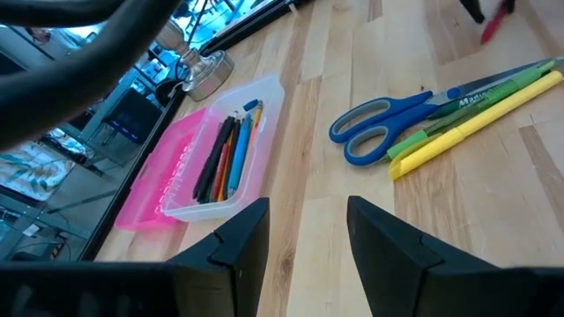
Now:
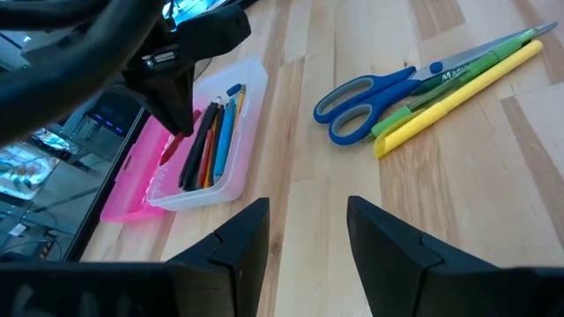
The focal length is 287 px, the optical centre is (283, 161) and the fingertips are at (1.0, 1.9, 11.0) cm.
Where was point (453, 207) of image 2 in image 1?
[469, 234]
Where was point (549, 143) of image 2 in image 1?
out of view
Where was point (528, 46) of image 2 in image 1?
[547, 76]
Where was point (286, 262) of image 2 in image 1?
[297, 280]
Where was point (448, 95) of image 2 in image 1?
[465, 121]
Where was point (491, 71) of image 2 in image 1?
[509, 99]
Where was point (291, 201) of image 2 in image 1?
[303, 218]
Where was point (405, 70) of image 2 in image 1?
[422, 95]
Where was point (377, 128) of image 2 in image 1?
[393, 150]
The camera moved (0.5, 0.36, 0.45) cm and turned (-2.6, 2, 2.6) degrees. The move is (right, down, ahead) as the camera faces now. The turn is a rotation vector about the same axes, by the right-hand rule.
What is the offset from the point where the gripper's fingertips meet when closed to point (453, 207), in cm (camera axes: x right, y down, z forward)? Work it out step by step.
In image 1: (469, 234)
Lens distortion: small
Corrected for the turn = (469, 234) rotated by (2.6, -2, -2.6) degrees = (456, 211)
Parallax in y = 211 − 207 = 4 px, too small to triangulate
Depth by eye ≈ 18.4 cm
Right of the camera = (x − centre x) × depth ÷ focal length = (453 − 283) × 18.4 ÷ 287 = 10.9 cm
Down from the camera = (y − centre y) × depth ÷ focal length = (207 − 161) × 18.4 ÷ 287 = 2.9 cm
From the fingertips = (right, down, depth) − fingertips = (10.9, 2.9, 18.4) − (1.0, 1.9, 11.0) = (9.9, 1.0, 7.4) cm
If I closed now, would that point be between the fingertips? no
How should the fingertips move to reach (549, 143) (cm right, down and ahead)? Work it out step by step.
In image 1: out of view, so can't triangulate
Depth by eye ≈ 17.2 cm
Right of the camera ≈ 16.2 cm
Down from the camera ≈ -1.1 cm
From the fingertips = (right, down, depth) − fingertips = (16.2, -1.1, 17.2) − (1.0, 1.9, 11.0) = (15.2, -3.0, 6.2) cm
If I closed now, would that point be between the fingertips? no
